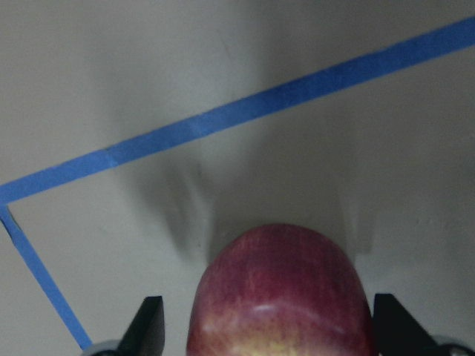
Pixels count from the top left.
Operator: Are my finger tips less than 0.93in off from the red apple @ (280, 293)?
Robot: nope
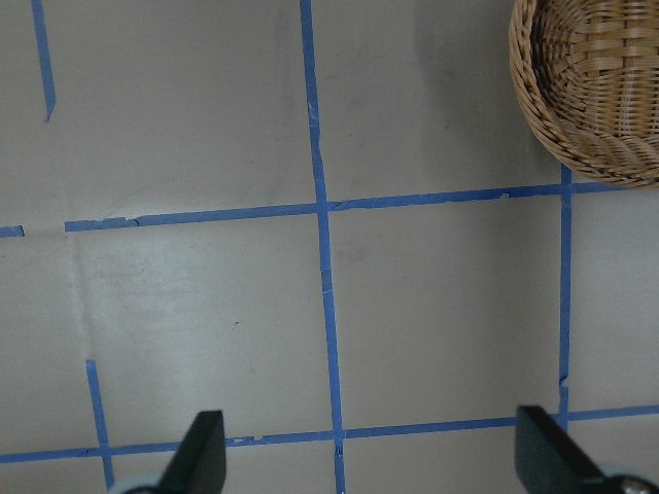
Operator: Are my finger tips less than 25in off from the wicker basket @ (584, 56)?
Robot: yep
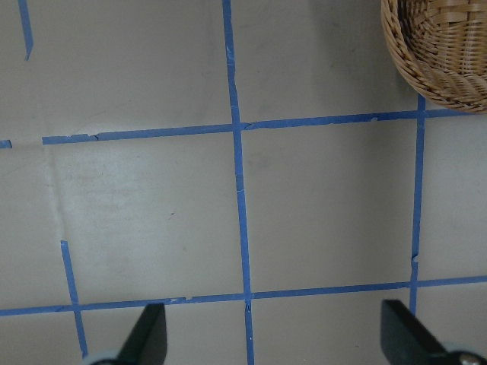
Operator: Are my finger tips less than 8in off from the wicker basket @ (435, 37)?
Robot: nope
